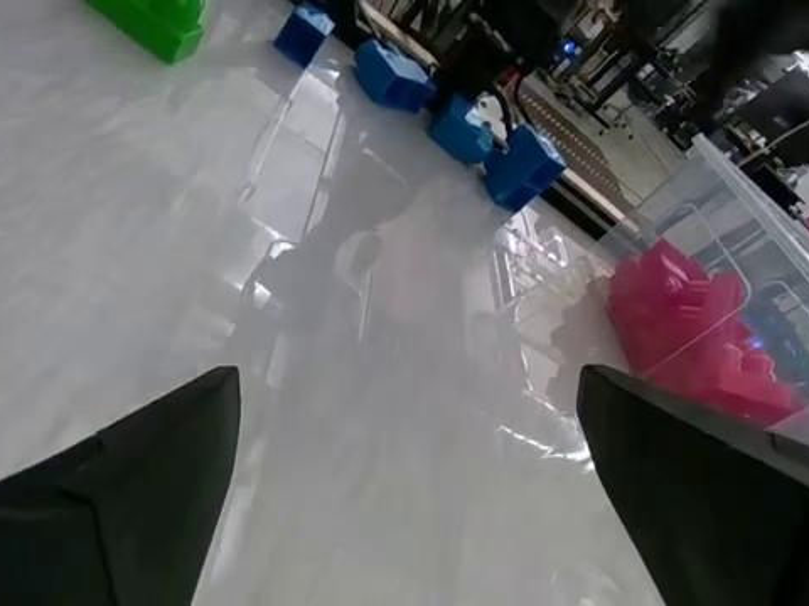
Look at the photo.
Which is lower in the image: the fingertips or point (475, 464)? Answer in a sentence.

In the image, point (475, 464) appears lower than the fingertips.

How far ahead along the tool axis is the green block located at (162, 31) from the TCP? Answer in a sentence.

Looking down the gripper's axis, the fingertips are behind the green block located at (162, 31) by 270 mm.

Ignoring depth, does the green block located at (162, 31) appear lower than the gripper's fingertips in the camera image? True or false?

False.

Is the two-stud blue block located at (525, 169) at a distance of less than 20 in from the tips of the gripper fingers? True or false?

True.

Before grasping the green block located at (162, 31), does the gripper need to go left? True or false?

True.

